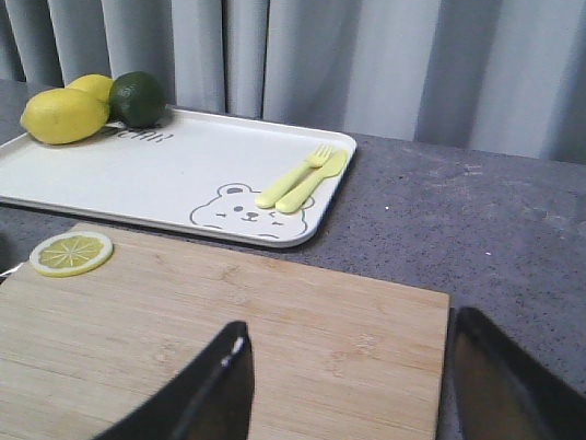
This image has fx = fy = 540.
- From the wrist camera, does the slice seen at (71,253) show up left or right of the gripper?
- Left
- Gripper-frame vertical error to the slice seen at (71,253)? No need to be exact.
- Down by 11 cm
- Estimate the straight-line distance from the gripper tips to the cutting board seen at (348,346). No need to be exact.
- 25 cm
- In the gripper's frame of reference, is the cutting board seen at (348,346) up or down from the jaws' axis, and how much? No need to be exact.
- Down by 14 cm
